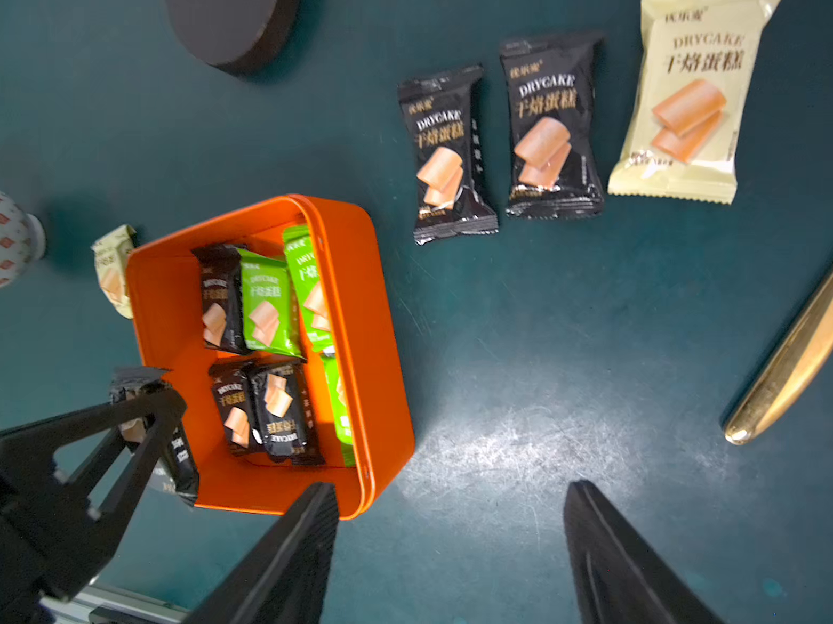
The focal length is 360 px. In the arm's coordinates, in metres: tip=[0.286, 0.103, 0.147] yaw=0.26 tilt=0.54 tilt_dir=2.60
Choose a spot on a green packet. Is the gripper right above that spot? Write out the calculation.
Green packet: pixel (301, 260)
Where the gripper would land: (531, 375)
Error right in the picture ≈ -0.146 m
Error up in the picture ≈ 0.065 m
Picture right, in the arm's axes = (cos(yaw), sin(yaw)) = (cos(0.26), sin(0.26)) = (0.966, 0.257)
Picture up, in the arm's axes = (-sin(yaw), cos(yaw)) = (-0.257, 0.966)
Move = error right · picture right + error up · picture up = -0.146 · (0.966, 0.257) + 0.065 · (-0.257, 0.966) = (-0.158, 0.025) m
Target = tip + move = (0.286, 0.103) + (-0.158, 0.025) = (0.128, 0.128) m
Length of the move = √((-0.158)² + 0.025²) = 0.160 m
Lined up (within 0.02 m)? 0.160 ≥ 0.02, so no
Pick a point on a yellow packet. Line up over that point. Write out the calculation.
Yellow packet: pixel (699, 26)
Where the gripper would land: (531, 375)
Error right in the picture ≈ 0.071 m
Error up in the picture ≈ 0.162 m
Picture right, in the arm's axes = (cos(yaw), sin(yaw)) = (cos(0.26), sin(0.26)) = (0.966, 0.257)
Picture up, in the arm's axes = (-sin(yaw), cos(yaw)) = (-0.257, 0.966)
Move = error right · picture right + error up · picture up = 0.071 · (0.966, 0.257) + 0.162 · (-0.257, 0.966) = (0.027, 0.175) m
Target = tip + move = (0.286, 0.103) + (0.027, 0.175) = (0.313, 0.278) m
Length of the move = √(0.027² + 0.175²) = 0.177 m
Lined up before moving (within 0.02 m)? 0.177 ≥ 0.02, so no
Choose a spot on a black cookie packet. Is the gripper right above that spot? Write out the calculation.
Black cookie packet: pixel (557, 184)
Where the gripper would land: (531, 375)
Error right in the picture ≈ 0.013 m
Error up in the picture ≈ 0.102 m
Picture right, in the arm's axes = (cos(yaw), sin(yaw)) = (cos(0.26), sin(0.26)) = (0.966, 0.257)
Picture up, in the arm's axes = (-sin(yaw), cos(yaw)) = (-0.257, 0.966)
Move = error right · picture right + error up · picture up = 0.013 · (0.966, 0.257) + 0.102 · (-0.257, 0.966) = (-0.014, 0.102) m
Target = tip + move = (0.286, 0.103) + (-0.014, 0.102) = (0.272, 0.205) m
Length of the move = √((-0.014)² + 0.102²) = 0.103 m
Lined up (within 0.02 m)? 0.103 ≥ 0.02, so no
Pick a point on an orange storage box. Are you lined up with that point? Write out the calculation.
Orange storage box: pixel (247, 484)
Where the gripper would land: (531, 375)
Error right in the picture ≈ -0.214 m
Error up in the picture ≈ -0.100 m
Picture right, in the arm's axes = (cos(yaw), sin(yaw)) = (cos(0.26), sin(0.26)) = (0.966, 0.257)
Picture up, in the arm's axes = (-sin(yaw), cos(yaw)) = (-0.257, 0.966)
Move = error right · picture right + error up · picture up = -0.214 · (0.966, 0.257) + (-0.100) · (-0.257, 0.966) = (-0.181, -0.152) m
Target = tip + move = (0.286, 0.103) + (-0.181, -0.152) = (0.105, -0.049) m
Length of the move = √((-0.181)² + (-0.152)²) = 0.236 m
Lined up (within 0.02 m)? 0.236 ≥ 0.02, so no
